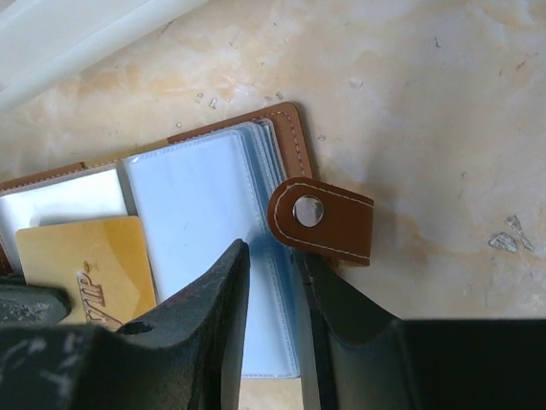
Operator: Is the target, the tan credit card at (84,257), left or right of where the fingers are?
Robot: left
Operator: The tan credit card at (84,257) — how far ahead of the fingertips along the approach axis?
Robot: roughly 0.01 m
